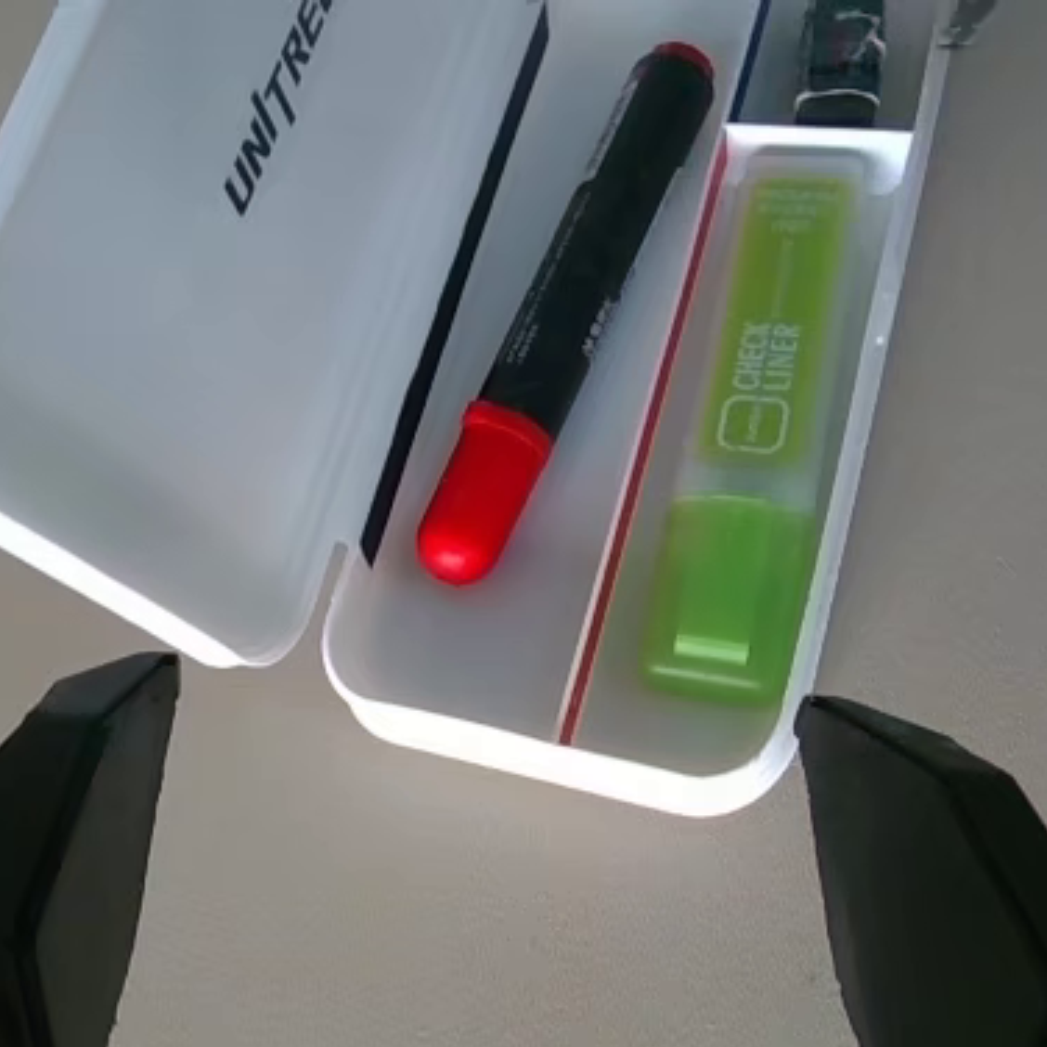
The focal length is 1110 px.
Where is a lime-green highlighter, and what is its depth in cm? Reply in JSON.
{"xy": [744, 516], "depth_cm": 19.5}
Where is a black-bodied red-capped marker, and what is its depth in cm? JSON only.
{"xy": [516, 416], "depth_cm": 21.2}
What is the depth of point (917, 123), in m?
0.216
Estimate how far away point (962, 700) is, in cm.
18.8
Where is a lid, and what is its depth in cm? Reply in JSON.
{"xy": [157, 360], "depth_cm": 17.6}
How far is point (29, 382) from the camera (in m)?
0.155
